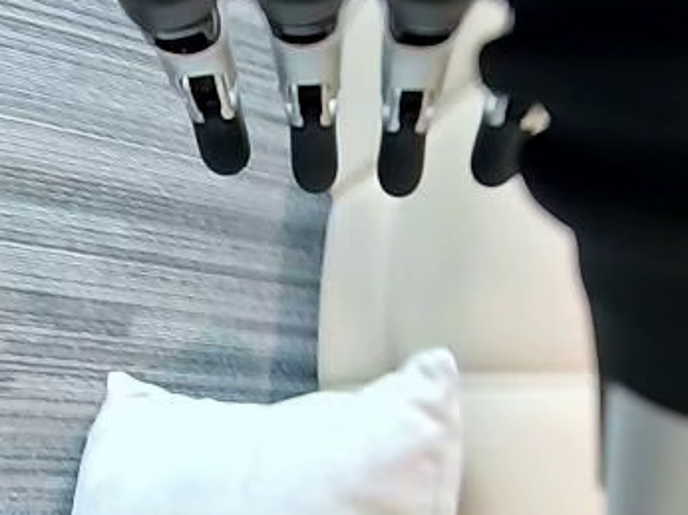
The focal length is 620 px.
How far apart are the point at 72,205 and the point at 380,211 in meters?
0.29

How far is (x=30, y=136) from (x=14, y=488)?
1.040ft

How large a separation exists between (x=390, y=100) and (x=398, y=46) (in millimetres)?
25

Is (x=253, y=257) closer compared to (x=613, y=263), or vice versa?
(x=613, y=263)

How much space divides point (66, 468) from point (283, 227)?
0.30m

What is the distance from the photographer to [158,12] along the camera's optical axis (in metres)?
0.11

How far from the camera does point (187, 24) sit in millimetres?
123

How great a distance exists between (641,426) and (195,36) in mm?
116

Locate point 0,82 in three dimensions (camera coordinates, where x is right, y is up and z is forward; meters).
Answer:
(-0.318, 0.163, 0.631)

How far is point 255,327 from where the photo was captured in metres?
0.65

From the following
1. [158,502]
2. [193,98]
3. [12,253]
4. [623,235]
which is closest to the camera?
[623,235]

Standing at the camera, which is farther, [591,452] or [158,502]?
[158,502]

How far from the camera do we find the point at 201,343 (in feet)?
2.06

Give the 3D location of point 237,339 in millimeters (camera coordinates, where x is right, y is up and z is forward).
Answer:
(-106, -83, 639)

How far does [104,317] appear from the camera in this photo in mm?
606

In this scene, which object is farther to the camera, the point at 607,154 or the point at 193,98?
the point at 193,98

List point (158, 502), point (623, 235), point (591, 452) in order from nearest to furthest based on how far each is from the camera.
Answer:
point (623, 235) < point (591, 452) < point (158, 502)

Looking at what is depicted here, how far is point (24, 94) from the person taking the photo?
634 mm

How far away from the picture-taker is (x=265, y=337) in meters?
0.65

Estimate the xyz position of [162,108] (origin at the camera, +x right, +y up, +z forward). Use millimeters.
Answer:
(-183, 151, 667)

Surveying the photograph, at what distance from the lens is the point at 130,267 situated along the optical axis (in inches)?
24.50

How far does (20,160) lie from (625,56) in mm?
655

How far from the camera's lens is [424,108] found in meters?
0.17
